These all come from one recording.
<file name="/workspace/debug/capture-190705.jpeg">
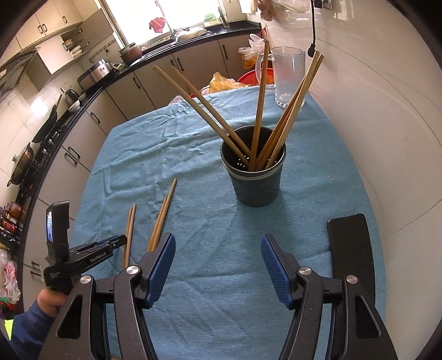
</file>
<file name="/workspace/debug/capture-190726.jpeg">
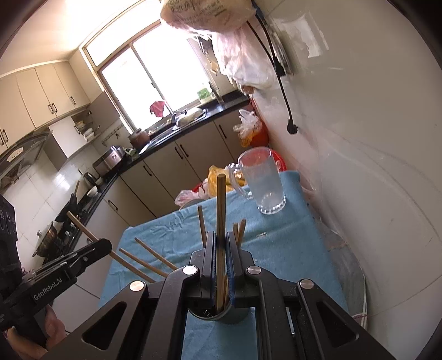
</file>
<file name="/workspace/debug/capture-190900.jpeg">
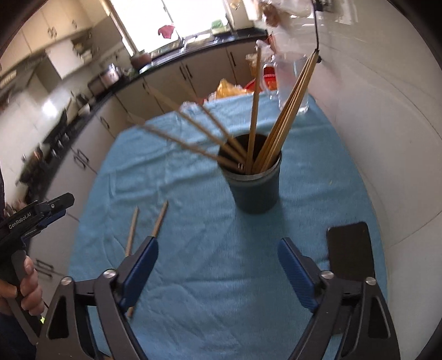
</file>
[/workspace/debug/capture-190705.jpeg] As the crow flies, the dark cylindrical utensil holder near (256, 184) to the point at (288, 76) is twenty-nine centimetres.
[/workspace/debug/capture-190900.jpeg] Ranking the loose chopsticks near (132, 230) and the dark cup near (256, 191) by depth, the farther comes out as the loose chopsticks.
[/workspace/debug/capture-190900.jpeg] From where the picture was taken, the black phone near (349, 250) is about eighteen centimetres away.
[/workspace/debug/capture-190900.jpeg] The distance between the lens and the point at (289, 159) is thirty centimetres.
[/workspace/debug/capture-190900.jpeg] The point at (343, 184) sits twenty-four centimetres from the camera.
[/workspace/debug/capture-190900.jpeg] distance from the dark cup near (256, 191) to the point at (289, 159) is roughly fourteen centimetres
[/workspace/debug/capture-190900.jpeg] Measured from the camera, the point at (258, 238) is twenty-four centimetres away.
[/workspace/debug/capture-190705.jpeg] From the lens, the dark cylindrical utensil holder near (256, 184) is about twenty centimetres away.
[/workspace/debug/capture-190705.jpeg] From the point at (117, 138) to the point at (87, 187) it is twenty centimetres.
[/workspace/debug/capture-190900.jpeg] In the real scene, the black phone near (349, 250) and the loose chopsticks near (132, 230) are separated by thirty-eight centimetres, point to point.
